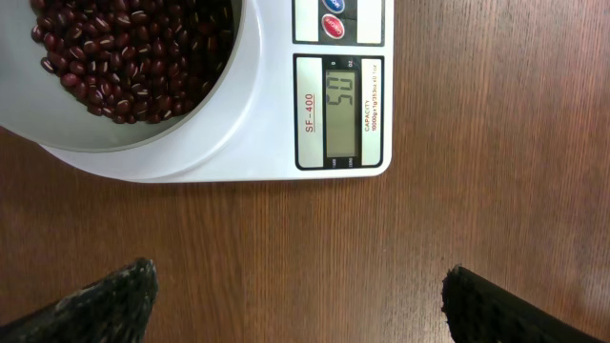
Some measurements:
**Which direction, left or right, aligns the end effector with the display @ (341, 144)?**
Right.

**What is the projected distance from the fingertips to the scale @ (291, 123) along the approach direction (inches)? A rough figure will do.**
4 inches.

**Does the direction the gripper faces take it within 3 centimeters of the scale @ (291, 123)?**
Yes.

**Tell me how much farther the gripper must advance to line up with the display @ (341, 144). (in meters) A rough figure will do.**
0.11 meters.

